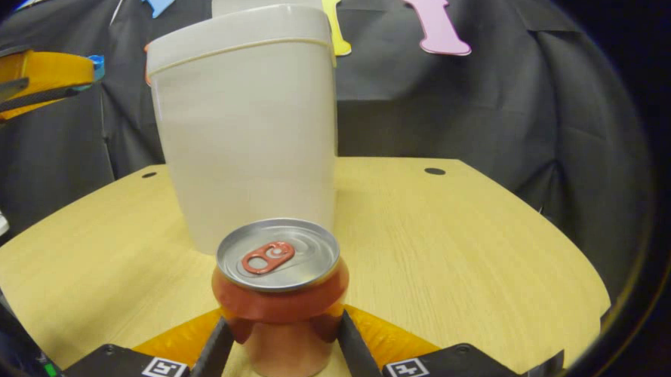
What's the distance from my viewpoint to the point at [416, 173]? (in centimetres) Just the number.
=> 54.4
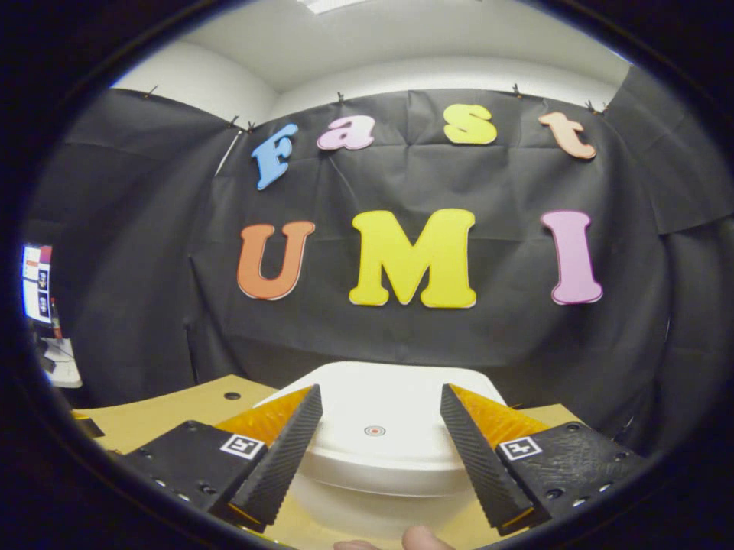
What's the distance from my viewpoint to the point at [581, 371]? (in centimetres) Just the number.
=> 44.0
